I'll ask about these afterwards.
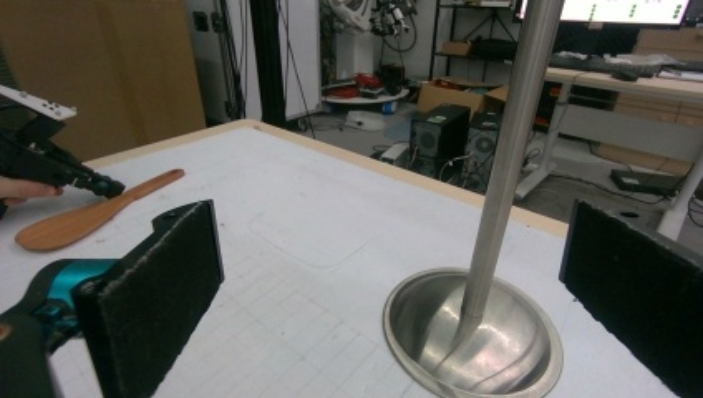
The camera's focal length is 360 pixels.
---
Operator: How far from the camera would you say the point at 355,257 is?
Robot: approximately 15.5 in
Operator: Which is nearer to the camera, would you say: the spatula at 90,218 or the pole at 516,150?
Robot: the pole
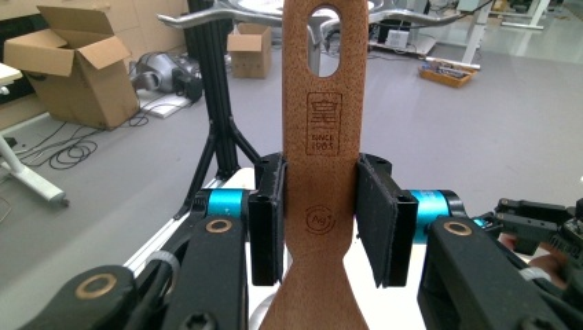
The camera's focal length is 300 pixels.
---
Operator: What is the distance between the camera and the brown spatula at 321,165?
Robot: approximately 3.8 in
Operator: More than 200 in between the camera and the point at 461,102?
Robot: no
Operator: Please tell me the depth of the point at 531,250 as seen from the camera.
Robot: approximately 12.1 in
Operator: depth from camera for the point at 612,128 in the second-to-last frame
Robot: approximately 64.3 in
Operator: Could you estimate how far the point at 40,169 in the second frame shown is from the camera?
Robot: approximately 63.0 in
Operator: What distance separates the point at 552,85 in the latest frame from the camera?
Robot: approximately 101.6 in
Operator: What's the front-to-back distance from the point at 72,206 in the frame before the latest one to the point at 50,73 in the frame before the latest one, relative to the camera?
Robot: approximately 43.3 in
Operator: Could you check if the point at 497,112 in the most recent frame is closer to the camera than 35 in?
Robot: no
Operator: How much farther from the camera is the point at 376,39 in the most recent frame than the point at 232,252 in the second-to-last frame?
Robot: 114.7 in
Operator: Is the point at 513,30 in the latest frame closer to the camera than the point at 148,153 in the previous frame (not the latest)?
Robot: no
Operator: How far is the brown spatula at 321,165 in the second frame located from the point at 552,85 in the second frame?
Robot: approximately 135.3 in
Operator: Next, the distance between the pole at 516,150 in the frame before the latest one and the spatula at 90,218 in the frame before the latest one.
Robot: approximately 19.4 in
